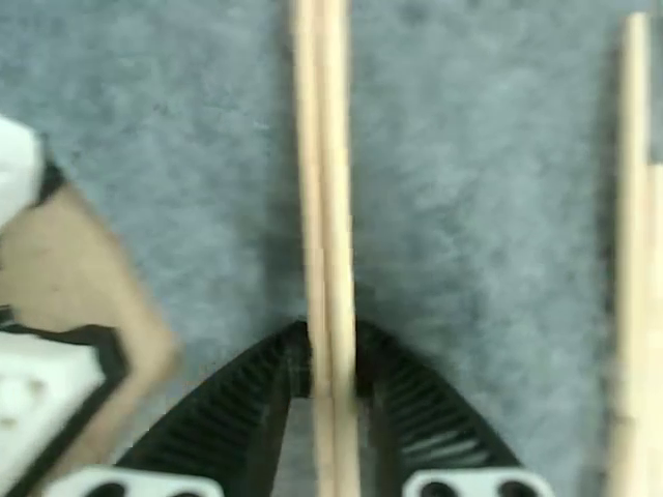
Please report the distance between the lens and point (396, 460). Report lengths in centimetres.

8.2

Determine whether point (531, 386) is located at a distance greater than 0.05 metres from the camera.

yes

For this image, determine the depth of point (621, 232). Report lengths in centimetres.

11.4

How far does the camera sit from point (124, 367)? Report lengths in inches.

4.6

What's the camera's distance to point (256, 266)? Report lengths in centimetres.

11.6

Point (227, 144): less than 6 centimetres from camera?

no

